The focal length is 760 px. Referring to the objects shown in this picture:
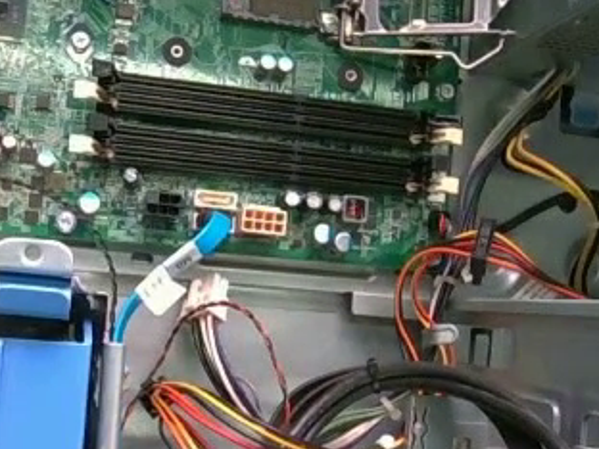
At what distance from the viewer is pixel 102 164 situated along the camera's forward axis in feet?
0.98

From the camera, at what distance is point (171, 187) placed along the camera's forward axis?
30.8 centimetres

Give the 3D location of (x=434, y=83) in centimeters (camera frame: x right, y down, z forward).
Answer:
(5.8, -6.0, 34.5)

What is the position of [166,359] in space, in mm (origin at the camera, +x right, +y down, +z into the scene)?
(-56, 56, 309)

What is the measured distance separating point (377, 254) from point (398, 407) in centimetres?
6.5

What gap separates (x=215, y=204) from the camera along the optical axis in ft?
1.00

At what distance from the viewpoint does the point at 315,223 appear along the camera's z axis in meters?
0.32

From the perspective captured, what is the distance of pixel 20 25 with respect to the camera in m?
0.29

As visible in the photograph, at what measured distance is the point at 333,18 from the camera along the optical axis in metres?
0.33

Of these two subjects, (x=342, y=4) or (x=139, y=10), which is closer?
(x=139, y=10)

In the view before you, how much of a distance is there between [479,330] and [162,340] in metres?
0.13

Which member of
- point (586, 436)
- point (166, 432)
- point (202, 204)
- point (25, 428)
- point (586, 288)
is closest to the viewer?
point (25, 428)

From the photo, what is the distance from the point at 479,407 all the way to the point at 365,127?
123 mm

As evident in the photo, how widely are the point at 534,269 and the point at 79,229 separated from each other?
0.586 ft

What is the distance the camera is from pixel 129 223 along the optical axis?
302 millimetres

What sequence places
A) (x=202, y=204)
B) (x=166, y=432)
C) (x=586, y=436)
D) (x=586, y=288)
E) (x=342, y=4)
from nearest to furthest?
(x=586, y=436)
(x=166, y=432)
(x=202, y=204)
(x=342, y=4)
(x=586, y=288)

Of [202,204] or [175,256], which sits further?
[202,204]

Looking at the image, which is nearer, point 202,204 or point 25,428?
point 25,428

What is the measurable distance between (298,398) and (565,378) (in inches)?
3.75

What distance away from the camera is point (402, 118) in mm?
334

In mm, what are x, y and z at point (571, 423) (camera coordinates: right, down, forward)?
(86, 64, 246)

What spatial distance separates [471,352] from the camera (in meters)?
0.31

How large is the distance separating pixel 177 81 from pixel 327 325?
121 mm
